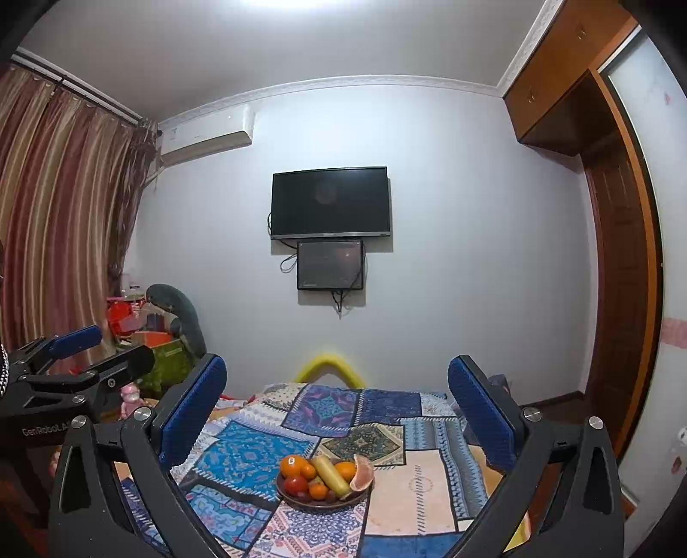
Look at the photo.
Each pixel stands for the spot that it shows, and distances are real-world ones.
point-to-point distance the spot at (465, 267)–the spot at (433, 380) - 0.7 m
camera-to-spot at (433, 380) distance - 1.5 m
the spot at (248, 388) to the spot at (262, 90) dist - 2.2 m
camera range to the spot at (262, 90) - 1.6 m
